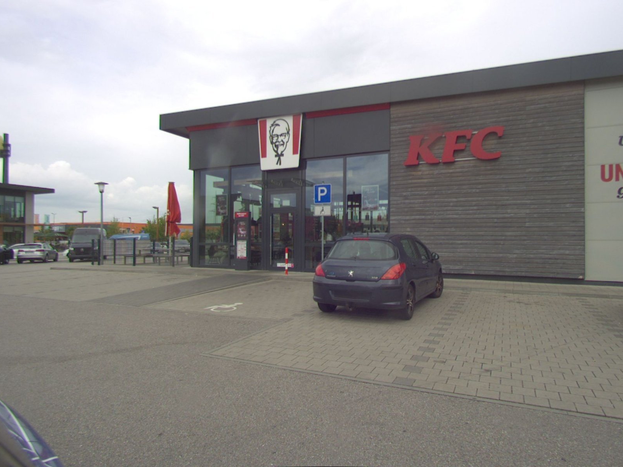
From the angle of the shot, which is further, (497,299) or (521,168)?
(521,168)

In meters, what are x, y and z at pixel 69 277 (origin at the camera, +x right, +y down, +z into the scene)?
(-9.01, 1.60, 14.87)

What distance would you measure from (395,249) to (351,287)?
0.96 metres

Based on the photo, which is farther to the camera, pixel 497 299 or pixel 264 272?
pixel 264 272

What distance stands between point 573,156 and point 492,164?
6.70ft

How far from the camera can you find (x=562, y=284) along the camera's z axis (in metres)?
10.2

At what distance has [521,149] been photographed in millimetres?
10957

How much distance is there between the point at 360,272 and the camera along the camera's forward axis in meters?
6.47

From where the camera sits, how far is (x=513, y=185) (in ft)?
36.1

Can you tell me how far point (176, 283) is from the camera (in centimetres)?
1195

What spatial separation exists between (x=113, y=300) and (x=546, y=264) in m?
11.3

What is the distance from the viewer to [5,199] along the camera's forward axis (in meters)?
56.4

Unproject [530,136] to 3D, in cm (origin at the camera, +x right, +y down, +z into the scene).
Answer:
(625, -270, 1085)

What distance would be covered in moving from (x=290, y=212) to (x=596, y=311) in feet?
32.4

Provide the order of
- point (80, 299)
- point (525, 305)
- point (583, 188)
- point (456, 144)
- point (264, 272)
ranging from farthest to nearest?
point (264, 272) > point (456, 144) > point (583, 188) > point (80, 299) > point (525, 305)

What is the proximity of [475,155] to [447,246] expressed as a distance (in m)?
2.80

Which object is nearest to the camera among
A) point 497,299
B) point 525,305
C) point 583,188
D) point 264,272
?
point 525,305

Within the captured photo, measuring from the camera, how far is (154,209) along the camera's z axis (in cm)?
5160

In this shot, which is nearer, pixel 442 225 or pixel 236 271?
pixel 442 225

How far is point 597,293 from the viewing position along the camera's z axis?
8.78 metres

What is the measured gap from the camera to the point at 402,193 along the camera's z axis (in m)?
12.5

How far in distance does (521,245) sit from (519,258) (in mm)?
382

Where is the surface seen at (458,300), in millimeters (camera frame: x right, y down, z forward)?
(3322, 1465, 8658)
